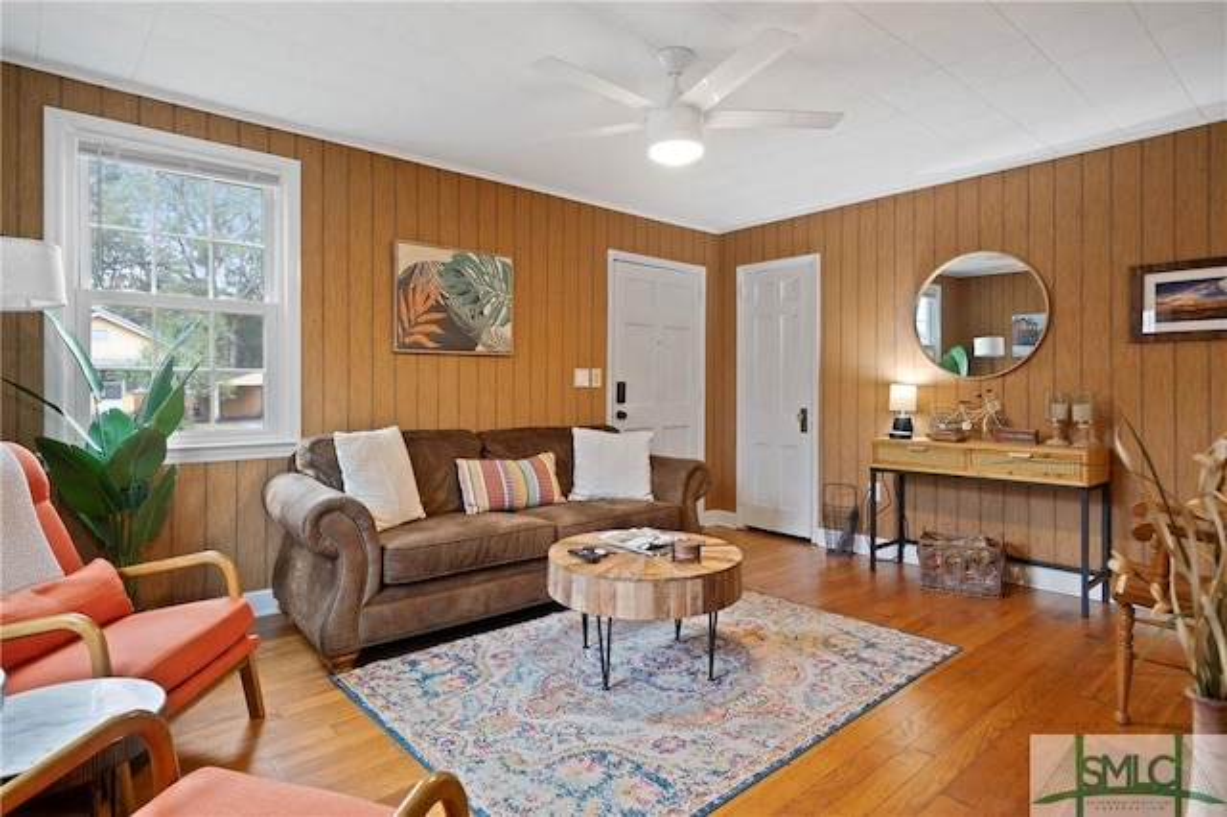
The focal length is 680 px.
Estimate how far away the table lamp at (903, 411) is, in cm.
449.6
